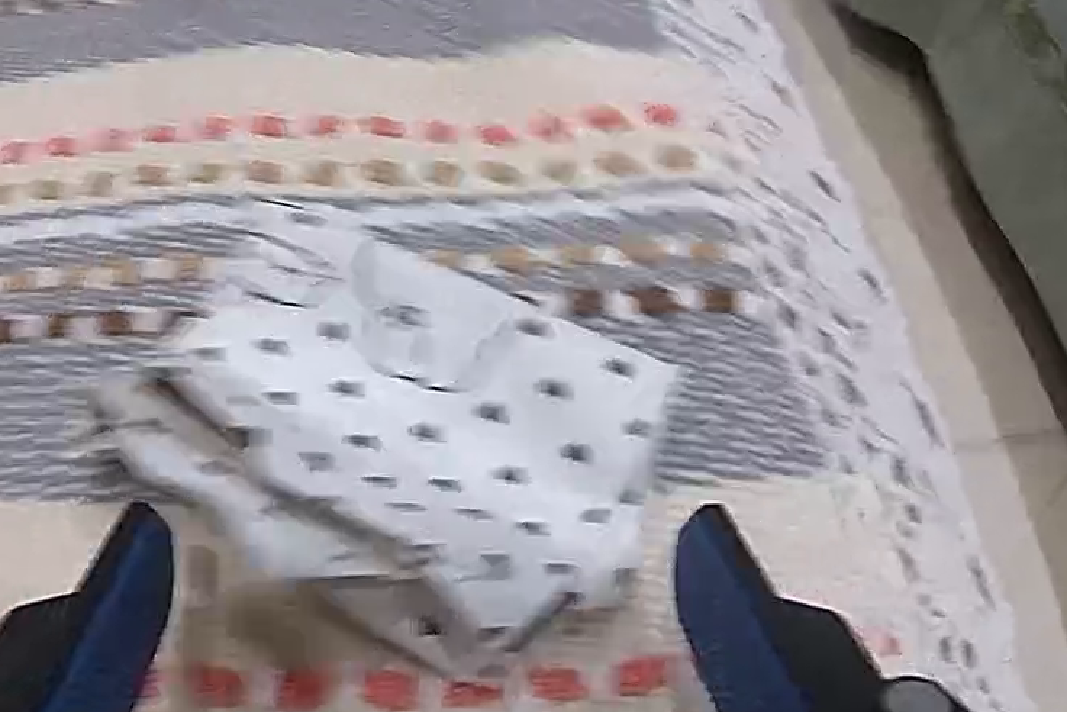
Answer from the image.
The width of the crumpled white spotted paper is 8.5 cm.
The camera sees the crumpled white spotted paper at a depth of 13.9 cm.
